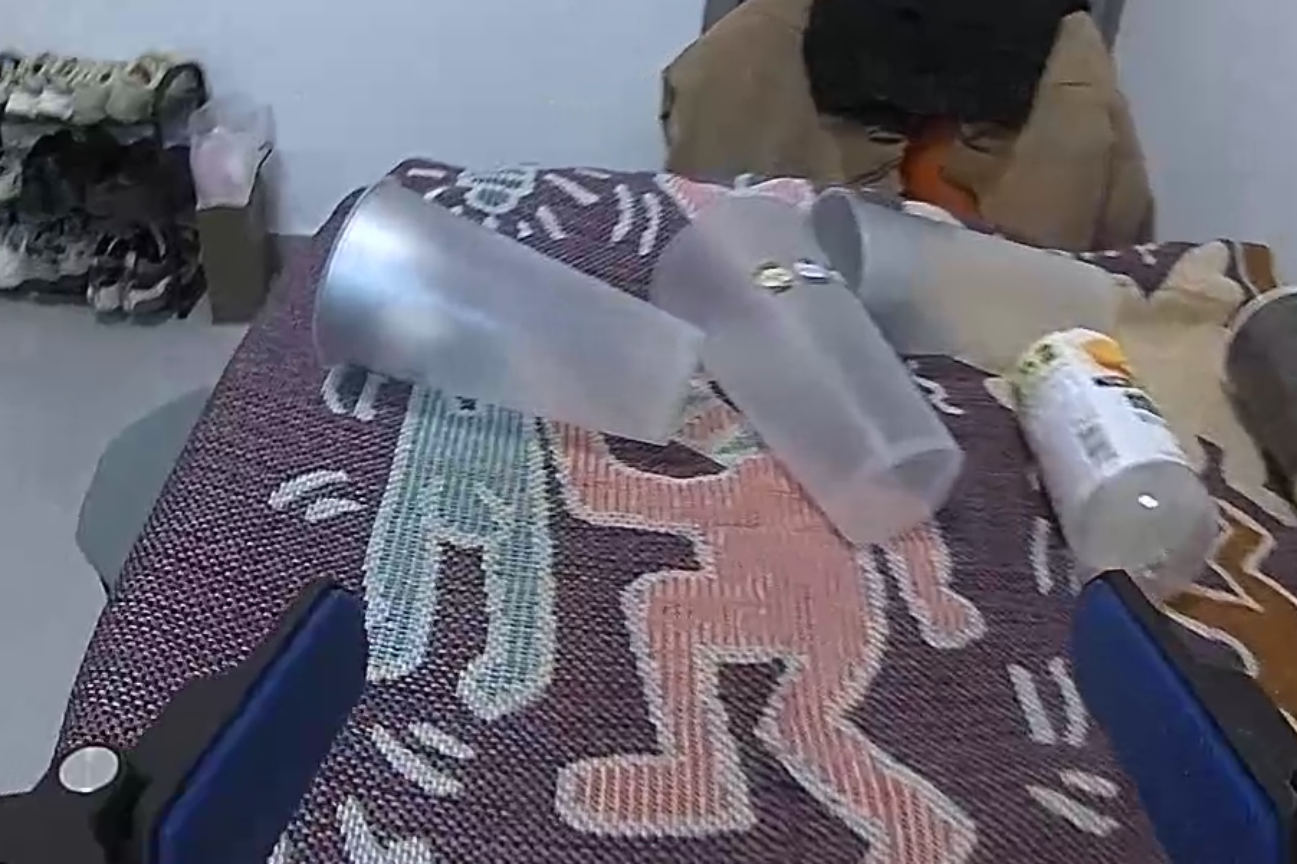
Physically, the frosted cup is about one hundred fifty-two millimetres in length.
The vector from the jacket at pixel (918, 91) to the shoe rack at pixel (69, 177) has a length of one thousand six hundred forty-three millimetres.
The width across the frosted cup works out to sixty-five millimetres.
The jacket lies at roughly nine hundred eighty-four millimetres from the camera.
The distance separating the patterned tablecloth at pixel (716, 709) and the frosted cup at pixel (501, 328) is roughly one hundred seventy millimetres.
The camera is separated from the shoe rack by one thousand four hundred fifty-six millimetres.
